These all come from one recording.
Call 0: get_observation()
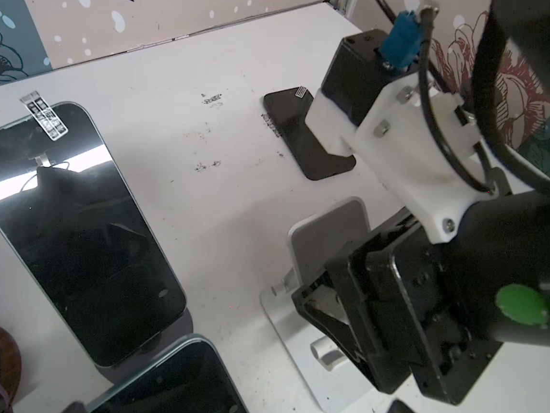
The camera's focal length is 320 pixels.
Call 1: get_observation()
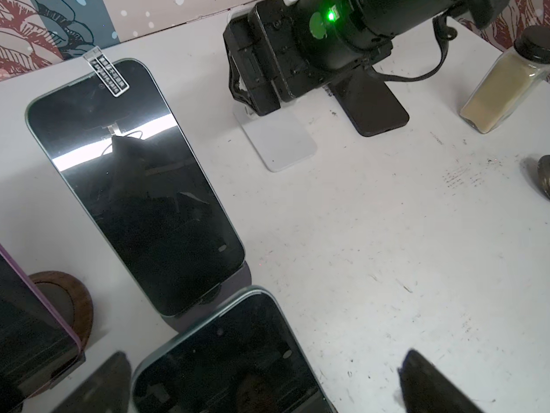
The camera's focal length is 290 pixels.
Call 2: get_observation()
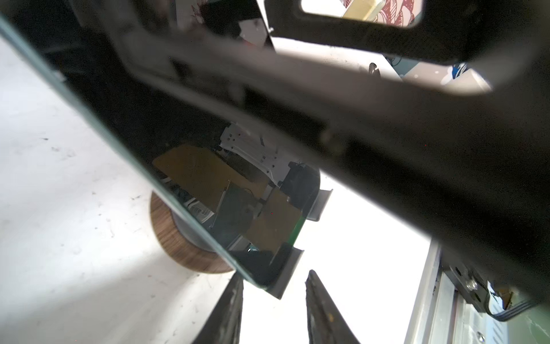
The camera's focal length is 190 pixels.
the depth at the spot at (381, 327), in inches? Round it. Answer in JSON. {"estimate_in": 7}
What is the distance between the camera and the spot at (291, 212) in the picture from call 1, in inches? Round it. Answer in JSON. {"estimate_in": 12}
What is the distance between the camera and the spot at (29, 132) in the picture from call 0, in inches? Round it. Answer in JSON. {"estimate_in": 6}
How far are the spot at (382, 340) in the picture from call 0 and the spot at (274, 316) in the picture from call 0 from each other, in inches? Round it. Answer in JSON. {"estimate_in": 6}
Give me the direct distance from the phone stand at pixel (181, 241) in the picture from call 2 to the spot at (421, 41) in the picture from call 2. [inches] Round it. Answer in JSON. {"estimate_in": 6}
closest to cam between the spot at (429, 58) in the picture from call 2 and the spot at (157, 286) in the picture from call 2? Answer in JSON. {"estimate": "spot at (429, 58) in the picture from call 2"}
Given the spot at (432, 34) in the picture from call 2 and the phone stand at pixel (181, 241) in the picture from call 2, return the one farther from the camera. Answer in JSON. {"estimate": "phone stand at pixel (181, 241) in the picture from call 2"}
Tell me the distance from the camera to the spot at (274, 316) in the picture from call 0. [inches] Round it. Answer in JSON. {"estimate_in": 12}
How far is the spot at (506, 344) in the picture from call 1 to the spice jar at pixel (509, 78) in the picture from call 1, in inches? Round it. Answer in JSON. {"estimate_in": 10}
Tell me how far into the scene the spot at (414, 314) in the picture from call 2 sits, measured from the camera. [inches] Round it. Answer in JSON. {"estimate_in": 8}
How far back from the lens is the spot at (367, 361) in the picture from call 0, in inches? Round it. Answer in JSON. {"estimate_in": 6}
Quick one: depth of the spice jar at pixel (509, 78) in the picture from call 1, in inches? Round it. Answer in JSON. {"estimate_in": 13}
